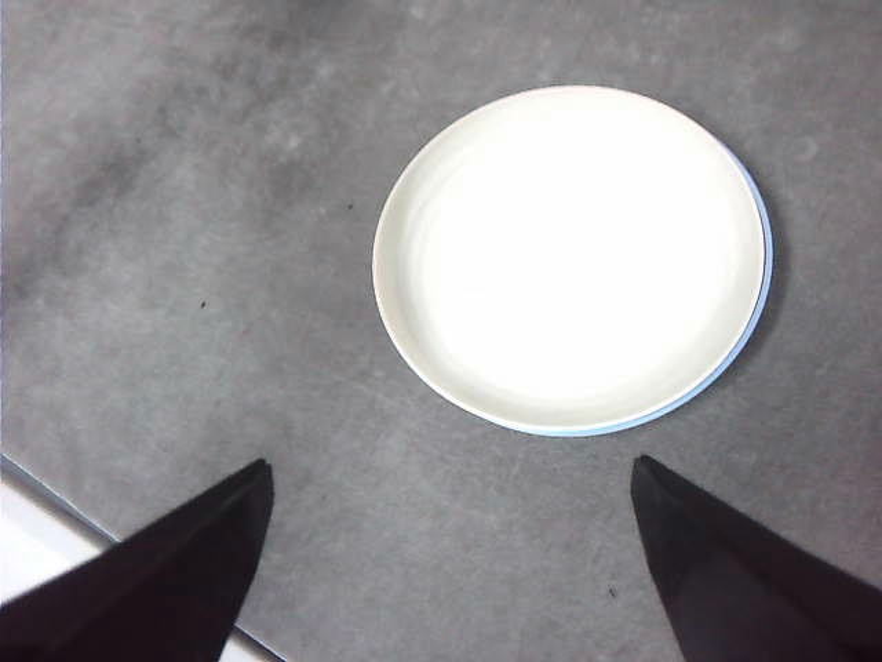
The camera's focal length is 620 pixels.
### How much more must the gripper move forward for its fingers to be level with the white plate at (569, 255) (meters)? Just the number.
0.245

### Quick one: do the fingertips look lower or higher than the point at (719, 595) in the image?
higher

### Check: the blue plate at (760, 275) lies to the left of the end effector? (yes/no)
no

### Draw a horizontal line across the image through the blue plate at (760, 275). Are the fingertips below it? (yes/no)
yes

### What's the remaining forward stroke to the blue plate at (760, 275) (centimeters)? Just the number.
19.1

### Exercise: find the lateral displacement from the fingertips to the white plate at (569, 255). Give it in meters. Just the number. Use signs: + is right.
+0.068

